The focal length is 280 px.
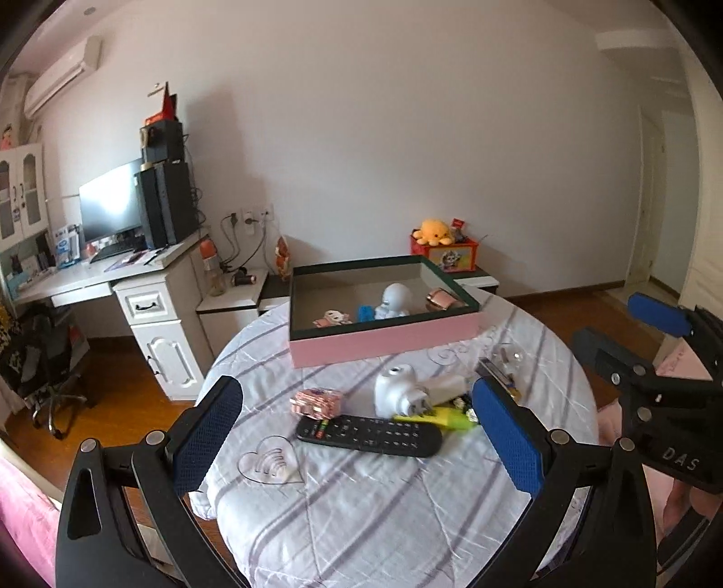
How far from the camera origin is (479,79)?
44.65 inches

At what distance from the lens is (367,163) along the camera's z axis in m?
1.30

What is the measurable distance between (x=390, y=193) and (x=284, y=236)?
23.62 inches

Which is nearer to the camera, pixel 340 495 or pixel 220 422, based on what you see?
pixel 220 422

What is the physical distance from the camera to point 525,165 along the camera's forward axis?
4.578 ft

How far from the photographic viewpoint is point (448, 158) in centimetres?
133.7

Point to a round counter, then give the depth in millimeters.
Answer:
(384,520), 177 millimeters

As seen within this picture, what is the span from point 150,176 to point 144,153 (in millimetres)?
142

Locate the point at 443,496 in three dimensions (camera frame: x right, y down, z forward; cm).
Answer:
(7.9, 17.6, 19.1)

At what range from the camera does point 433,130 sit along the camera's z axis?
1261 millimetres

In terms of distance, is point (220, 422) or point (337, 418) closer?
point (220, 422)

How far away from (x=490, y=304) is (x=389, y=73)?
1325 mm

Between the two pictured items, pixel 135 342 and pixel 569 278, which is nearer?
pixel 135 342

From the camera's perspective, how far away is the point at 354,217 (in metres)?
1.42

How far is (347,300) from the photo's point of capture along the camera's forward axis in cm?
52.6

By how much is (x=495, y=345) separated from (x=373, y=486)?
0.28 meters

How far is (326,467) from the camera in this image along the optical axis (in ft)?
0.75

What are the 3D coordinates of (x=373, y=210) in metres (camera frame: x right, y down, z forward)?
(0.097, -0.457, 1.412)
